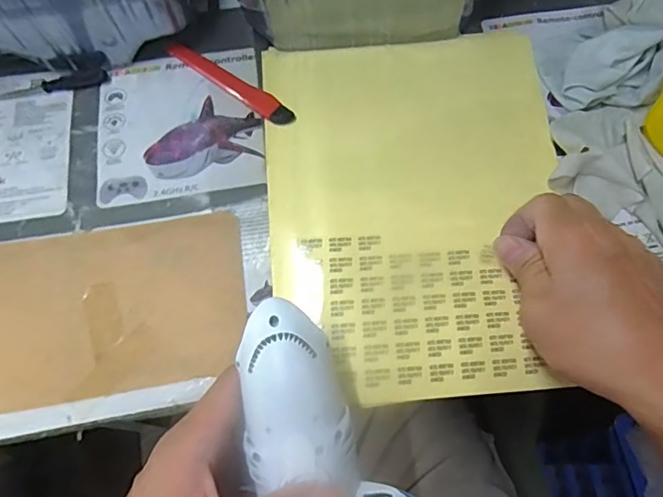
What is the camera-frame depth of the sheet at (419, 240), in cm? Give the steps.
Edges: (405, 43), (405, 403)
Actual span across the line of sight: about 25.7 cm
Span in pixels = 403 - 43 = 360 px
Focal length: about 510 px
Distance = focal length * actual span / span in pixels = 510 * 25.7 / 360 = 36.4 cm
